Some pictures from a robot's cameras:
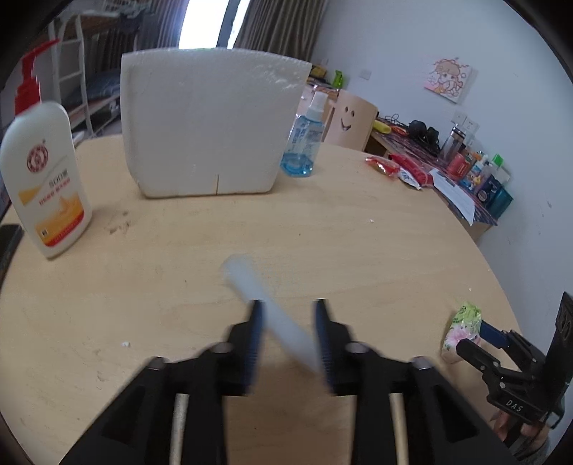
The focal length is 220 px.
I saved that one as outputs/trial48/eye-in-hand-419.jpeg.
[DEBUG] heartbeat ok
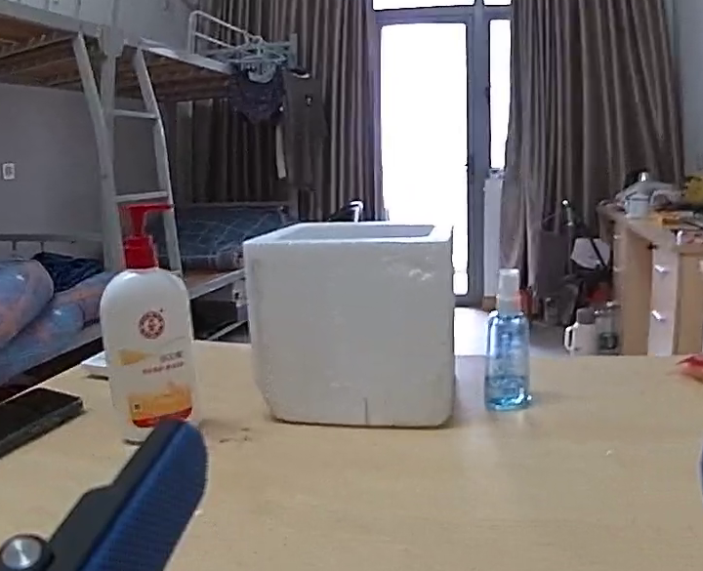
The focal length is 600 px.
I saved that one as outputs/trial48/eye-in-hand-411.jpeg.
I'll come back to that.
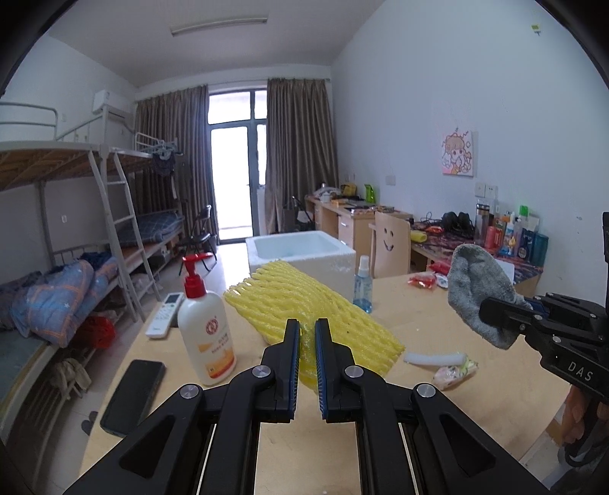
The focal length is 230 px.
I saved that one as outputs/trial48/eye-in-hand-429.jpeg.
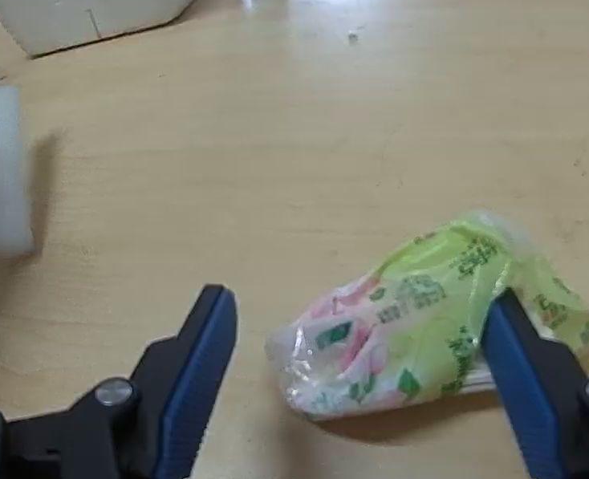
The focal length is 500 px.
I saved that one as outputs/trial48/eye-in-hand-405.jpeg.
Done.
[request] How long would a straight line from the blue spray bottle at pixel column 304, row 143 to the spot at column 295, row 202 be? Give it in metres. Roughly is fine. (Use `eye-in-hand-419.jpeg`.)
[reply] 0.09 metres
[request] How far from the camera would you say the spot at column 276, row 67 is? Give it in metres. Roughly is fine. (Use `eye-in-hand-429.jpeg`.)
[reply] 2.78 metres
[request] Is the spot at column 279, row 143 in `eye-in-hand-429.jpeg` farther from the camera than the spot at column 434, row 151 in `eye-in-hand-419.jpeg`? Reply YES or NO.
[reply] YES
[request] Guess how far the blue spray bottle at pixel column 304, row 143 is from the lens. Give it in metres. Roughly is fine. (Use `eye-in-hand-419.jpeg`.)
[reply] 0.27 metres
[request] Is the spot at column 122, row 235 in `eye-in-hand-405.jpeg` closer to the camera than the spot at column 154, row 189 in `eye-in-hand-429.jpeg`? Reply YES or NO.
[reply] YES
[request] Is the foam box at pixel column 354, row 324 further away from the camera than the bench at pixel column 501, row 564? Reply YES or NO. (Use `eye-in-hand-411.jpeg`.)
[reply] YES
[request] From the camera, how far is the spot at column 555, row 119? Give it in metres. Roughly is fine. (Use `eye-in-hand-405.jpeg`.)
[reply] 0.19 metres
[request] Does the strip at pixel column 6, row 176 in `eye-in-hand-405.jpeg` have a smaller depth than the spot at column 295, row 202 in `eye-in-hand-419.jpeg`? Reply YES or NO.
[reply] YES
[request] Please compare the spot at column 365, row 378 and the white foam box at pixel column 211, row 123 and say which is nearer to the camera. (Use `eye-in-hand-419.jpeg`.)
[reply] the spot at column 365, row 378
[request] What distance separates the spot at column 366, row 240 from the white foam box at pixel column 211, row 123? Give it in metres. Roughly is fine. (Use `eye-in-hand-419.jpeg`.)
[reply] 0.21 metres
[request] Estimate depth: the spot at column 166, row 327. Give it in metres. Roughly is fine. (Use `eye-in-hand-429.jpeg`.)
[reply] 0.41 metres
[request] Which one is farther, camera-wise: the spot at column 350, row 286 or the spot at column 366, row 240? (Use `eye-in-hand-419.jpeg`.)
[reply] the spot at column 366, row 240
